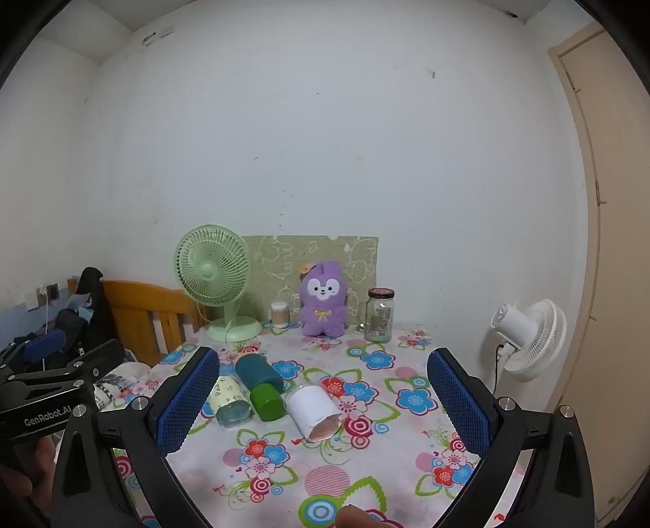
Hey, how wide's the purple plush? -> 13.0 cm.
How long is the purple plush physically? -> 21.6 cm.
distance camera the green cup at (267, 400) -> 35.4 cm.
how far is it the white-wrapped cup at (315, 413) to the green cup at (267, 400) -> 8.6 cm.
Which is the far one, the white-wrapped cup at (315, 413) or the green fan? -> The green fan.
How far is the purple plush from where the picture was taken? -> 71.4 cm.
